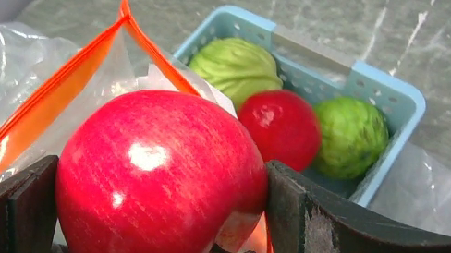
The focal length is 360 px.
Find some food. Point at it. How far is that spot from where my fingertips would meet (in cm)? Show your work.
Where the fingertips would meet: pixel (171, 164), depth ≈ 14.9 cm
Food: pixel (163, 181), depth ≈ 10.7 cm
Forward = object depth − fingertip depth = 10.7 − 14.9 = -4.2 cm
Right of the fingertips ≈ -0.2 cm
Down from the fingertips ≈ 0.0 cm
Total distance = √(forward² + right² + down²) = √((-4.2)² + (-0.2)² + 0.0²) = 4.2 cm
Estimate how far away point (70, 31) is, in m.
0.519
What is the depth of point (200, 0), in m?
0.492
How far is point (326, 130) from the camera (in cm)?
30.2
